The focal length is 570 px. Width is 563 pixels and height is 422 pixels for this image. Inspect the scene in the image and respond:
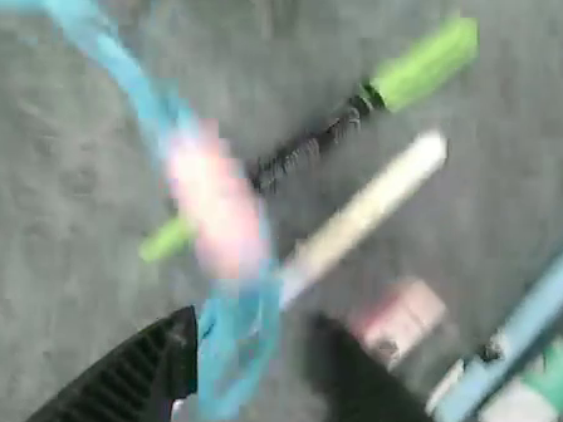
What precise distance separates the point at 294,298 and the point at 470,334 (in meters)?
0.07

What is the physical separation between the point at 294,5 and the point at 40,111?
0.317 feet

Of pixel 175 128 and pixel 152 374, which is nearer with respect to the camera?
pixel 152 374

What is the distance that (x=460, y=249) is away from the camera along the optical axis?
8.71 inches

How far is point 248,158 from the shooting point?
20.7 centimetres

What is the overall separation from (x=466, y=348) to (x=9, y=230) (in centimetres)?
17.8

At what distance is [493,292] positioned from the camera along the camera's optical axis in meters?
0.22

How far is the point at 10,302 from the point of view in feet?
0.66

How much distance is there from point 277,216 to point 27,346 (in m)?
0.10

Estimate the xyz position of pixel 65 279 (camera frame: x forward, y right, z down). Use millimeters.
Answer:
(202, -79, 25)

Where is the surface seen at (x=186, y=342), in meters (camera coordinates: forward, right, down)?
(0.121, -0.021, 0.029)

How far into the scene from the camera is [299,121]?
0.21 meters

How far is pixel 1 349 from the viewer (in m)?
0.20

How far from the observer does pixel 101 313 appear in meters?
0.20

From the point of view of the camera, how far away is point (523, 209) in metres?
0.22

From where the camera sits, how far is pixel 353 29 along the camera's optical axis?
210mm

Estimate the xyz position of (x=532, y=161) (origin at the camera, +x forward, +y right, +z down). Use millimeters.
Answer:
(222, 95, -19)

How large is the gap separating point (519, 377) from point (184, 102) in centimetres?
16.8

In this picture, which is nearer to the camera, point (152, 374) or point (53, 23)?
point (152, 374)

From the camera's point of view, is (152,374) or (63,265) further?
(63,265)

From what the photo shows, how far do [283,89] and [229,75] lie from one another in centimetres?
2.0
